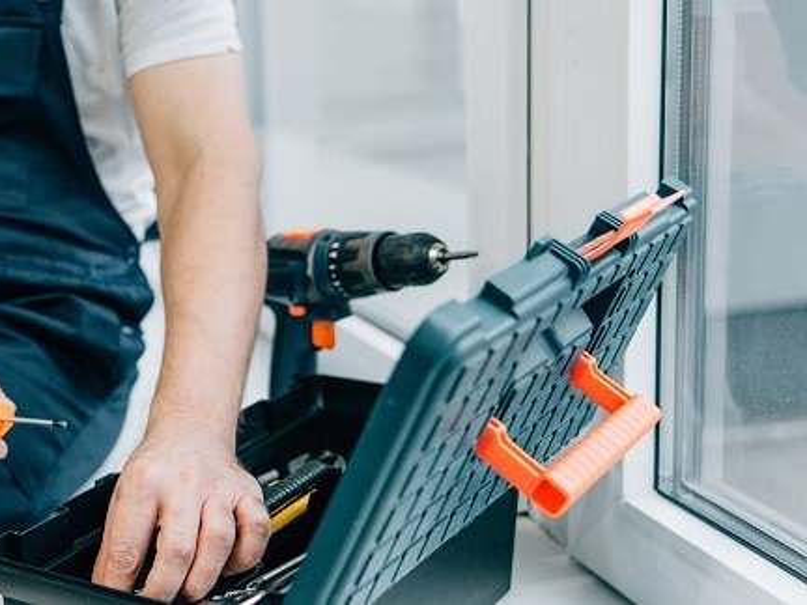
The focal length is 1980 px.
**Quick one: depth of the cordless drill near (335, 282)?**
1.70 m

